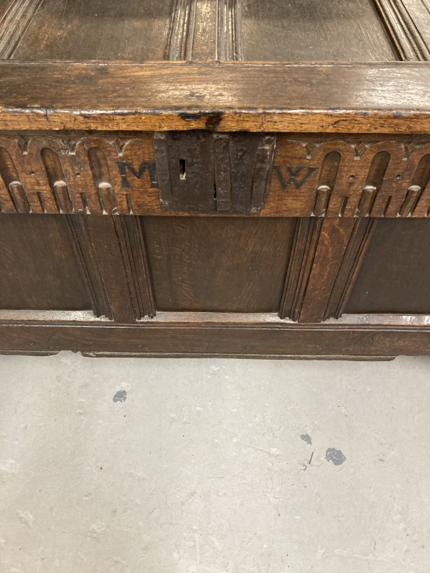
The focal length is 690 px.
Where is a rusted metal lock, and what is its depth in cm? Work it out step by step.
Pixel: (212, 170)
Endpoints: (157, 170), (269, 170)
Apparent span = 269 − 157 = 112 px
Actual span ≈ 17.2 cm
Depth = focal length × actual span / apparent span = 690 × 17.2 / 112 = 106.0 cm
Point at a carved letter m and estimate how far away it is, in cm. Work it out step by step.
Pixel: (137, 173)
Endpoints: (119, 172), (156, 173)
Apparent span = √((156 − 119)² + (173 − 172)²) = 37 px
Actual span ≈ 5.7 cm
Depth = focal length × actual span / apparent span = 690 × 5.7 / 37 = 106.3 cm
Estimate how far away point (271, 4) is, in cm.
119.6
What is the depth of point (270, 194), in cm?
110.5
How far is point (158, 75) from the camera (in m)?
1.032
